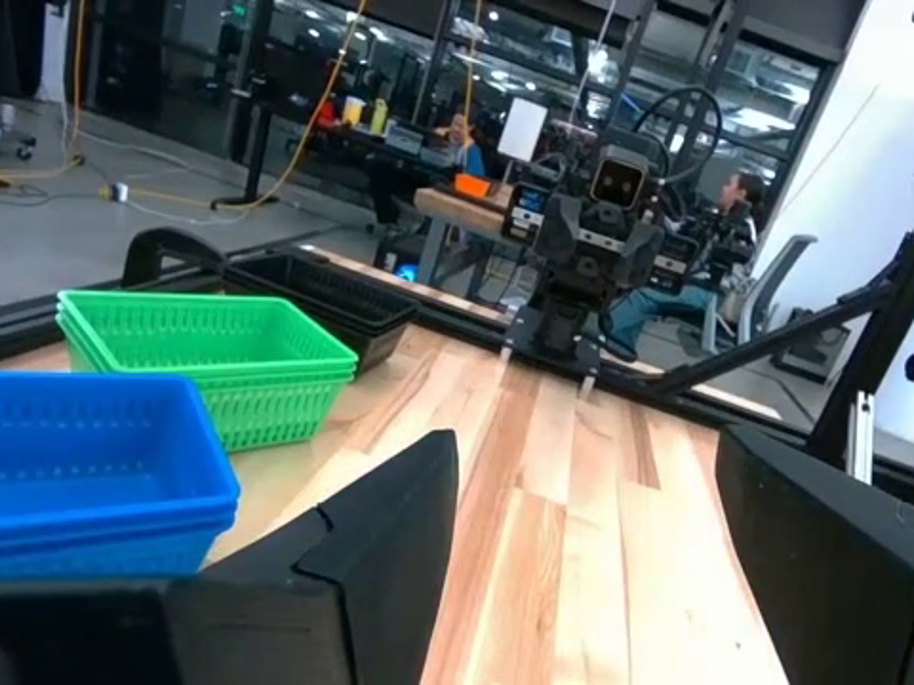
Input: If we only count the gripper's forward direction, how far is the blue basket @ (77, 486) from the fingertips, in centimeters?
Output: 17.7 centimeters along the approach axis.
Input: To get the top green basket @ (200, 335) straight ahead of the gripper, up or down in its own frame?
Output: It's down.
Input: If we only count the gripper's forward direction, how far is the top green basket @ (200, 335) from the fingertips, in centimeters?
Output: 33.2 centimeters along the approach axis.
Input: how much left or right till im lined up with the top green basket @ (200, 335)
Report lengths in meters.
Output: Just about 0.254 meters to the left.
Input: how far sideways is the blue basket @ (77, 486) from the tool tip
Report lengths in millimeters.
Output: That's 246 millimeters to the left.
